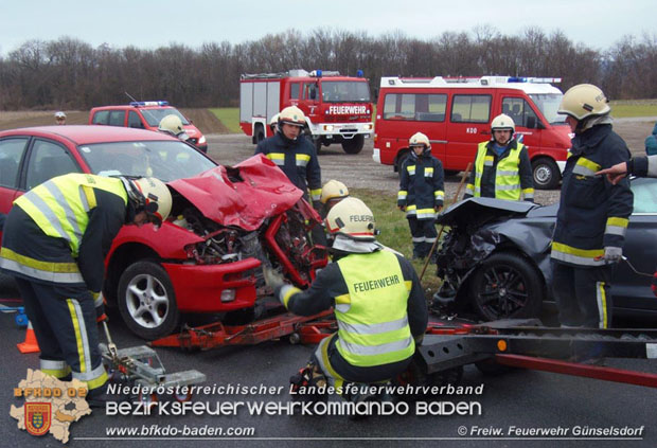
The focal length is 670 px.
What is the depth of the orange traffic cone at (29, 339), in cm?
556.2
